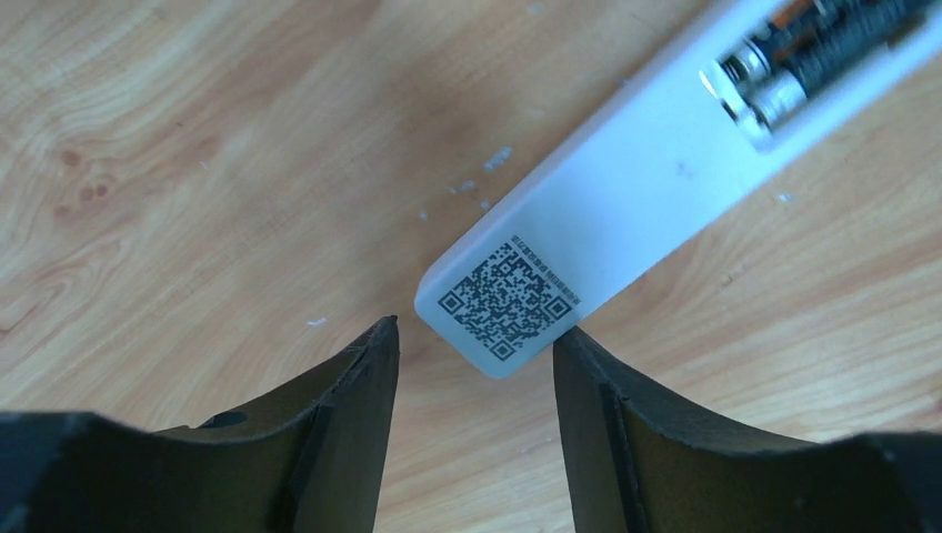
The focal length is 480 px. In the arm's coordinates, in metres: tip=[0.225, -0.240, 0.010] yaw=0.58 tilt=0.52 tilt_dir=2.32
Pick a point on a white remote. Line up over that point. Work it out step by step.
White remote: pixel (777, 66)
Spot straight below the gripper: (474, 327)
Gap right in the image ≈ 0.063 m
Gap up in the image ≈ 0.076 m
Image right, in the arm's axes = (cos(yaw), sin(yaw)) = (cos(0.58), sin(0.58)) = (0.836, 0.548)
Image up, in the arm's axes = (-sin(yaw), cos(yaw)) = (-0.548, 0.836)
Move = gap right * image right + gap up * image up = 0.063 * (0.836, 0.548) + 0.076 * (-0.548, 0.836) = (0.011, 0.098) m
Target = tip + move = (0.225, -0.240) + (0.011, 0.098) = (0.236, -0.142) m
Distance to move = sqrt(0.011^2 + 0.098^2) = 0.099 m
Lined up before moving (within 0.02 m)? 0.099 >= 0.02, so no
